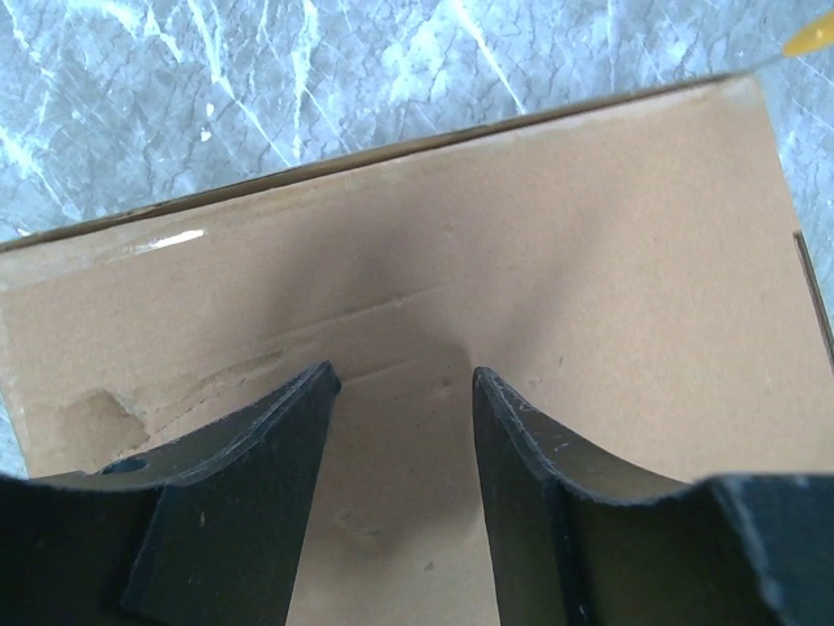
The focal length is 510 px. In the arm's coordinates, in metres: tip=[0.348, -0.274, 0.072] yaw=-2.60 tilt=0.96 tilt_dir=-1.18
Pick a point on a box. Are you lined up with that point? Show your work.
Box: pixel (603, 251)
Spot straight below the gripper: (388, 374)
Offset right in the image ≈ 0.071 m
Offset up in the image ≈ 0.042 m
Image right, in the arm's axes = (cos(yaw), sin(yaw)) = (cos(-2.60), sin(-2.60)) = (-0.857, -0.516)
Image up, in the arm's axes = (-sin(yaw), cos(yaw)) = (0.516, -0.857)
Move = offset right × image right + offset up × image up = 0.071 × (-0.857, -0.516) + 0.042 × (0.516, -0.857) = (-0.039, -0.073) m
New position = tip + move = (0.348, -0.274) + (-0.039, -0.073) = (0.309, -0.347) m
Length of the move = √((-0.039)² + (-0.073)²) = 0.083 m
Lined up (within 0.02 m)? 0.083 ≥ 0.02, so no
